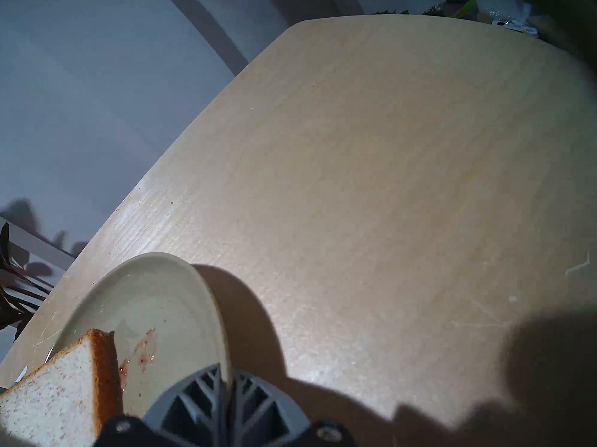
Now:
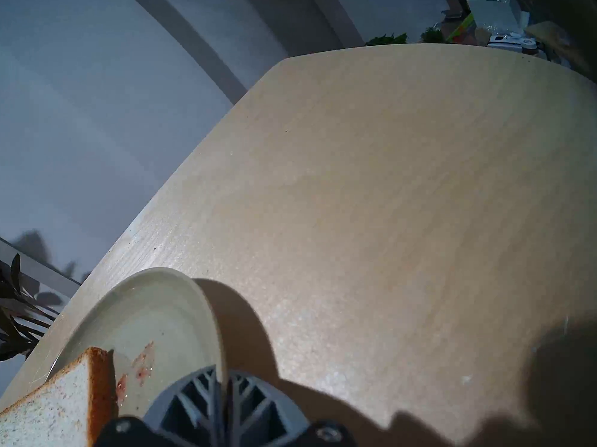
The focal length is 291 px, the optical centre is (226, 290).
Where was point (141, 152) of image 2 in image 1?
[135, 118]
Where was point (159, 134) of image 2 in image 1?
[154, 100]
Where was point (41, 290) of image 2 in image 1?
[31, 260]
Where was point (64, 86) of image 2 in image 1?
[57, 50]
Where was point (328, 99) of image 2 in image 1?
[354, 59]
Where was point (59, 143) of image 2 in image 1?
[50, 109]
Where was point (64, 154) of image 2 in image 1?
[55, 119]
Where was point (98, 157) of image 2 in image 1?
[90, 123]
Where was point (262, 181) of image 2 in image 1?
[290, 133]
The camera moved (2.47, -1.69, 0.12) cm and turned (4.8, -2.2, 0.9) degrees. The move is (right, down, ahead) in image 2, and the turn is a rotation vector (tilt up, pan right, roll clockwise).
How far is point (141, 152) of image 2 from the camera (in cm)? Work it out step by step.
Same point in image 1: (135, 118)
Lens distortion: too large to triangulate
Depth by eye ~ 129.8 cm
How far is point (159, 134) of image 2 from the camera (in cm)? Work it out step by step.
Same point in image 1: (154, 100)
Lens distortion: too large to triangulate
Depth by eye ~ 127.9 cm
